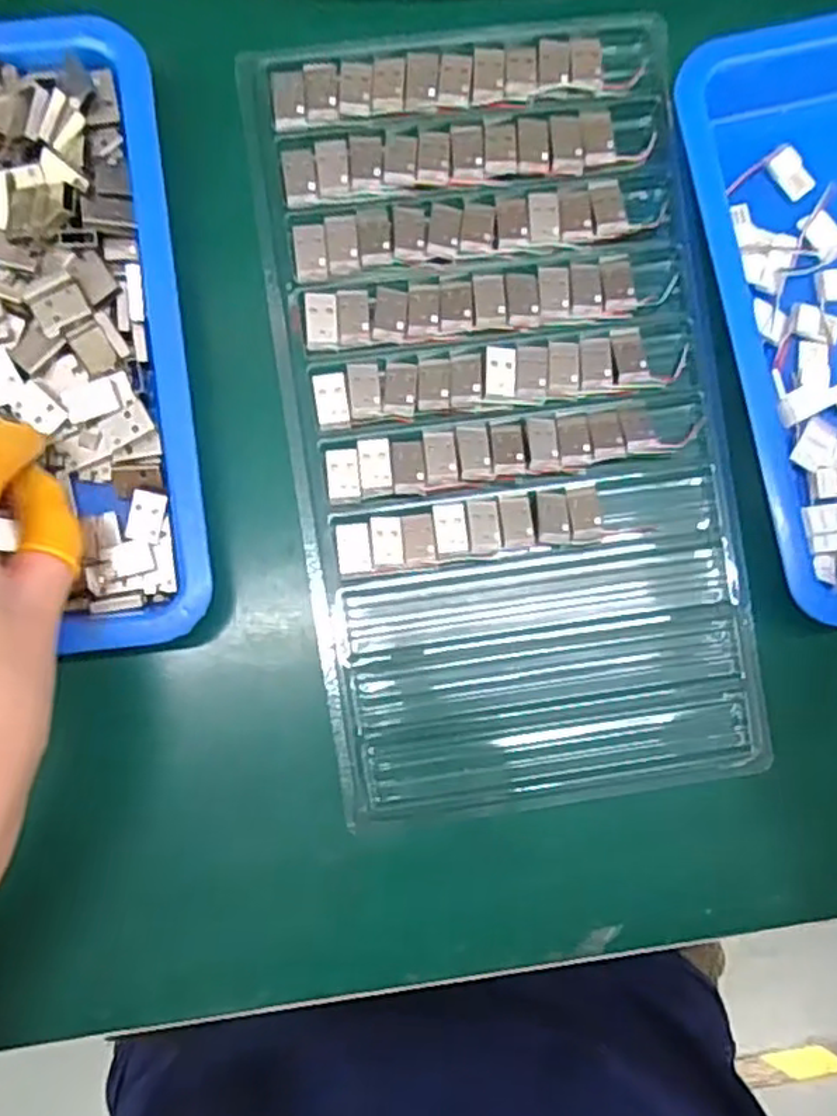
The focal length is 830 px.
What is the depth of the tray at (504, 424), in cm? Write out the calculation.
Edge pixels: (447, 32), (561, 806)
True size ≈ 29.6 cm
Apparent size = √((561 - 447)² + (806 - 32)²) = 782 px
Depth = focal length × true size / apparent size = 830 × 29.6 / 782 = 31.4 cm
